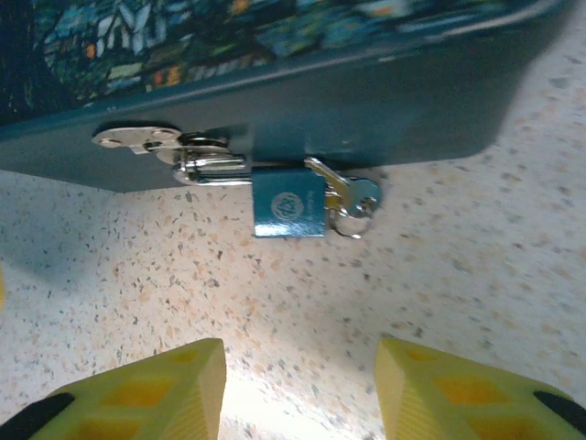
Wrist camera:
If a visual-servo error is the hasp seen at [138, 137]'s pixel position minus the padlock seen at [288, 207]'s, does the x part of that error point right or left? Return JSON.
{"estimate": "left"}
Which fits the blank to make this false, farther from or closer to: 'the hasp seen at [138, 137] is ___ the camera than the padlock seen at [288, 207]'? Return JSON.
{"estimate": "farther from"}
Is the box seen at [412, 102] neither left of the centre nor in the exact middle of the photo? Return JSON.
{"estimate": "yes"}
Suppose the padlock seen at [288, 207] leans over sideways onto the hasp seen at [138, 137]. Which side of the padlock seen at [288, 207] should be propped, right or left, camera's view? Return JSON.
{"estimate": "left"}
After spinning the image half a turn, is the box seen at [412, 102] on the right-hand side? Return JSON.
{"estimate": "no"}
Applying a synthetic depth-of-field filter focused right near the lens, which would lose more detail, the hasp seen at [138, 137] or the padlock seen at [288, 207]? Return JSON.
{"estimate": "the padlock"}
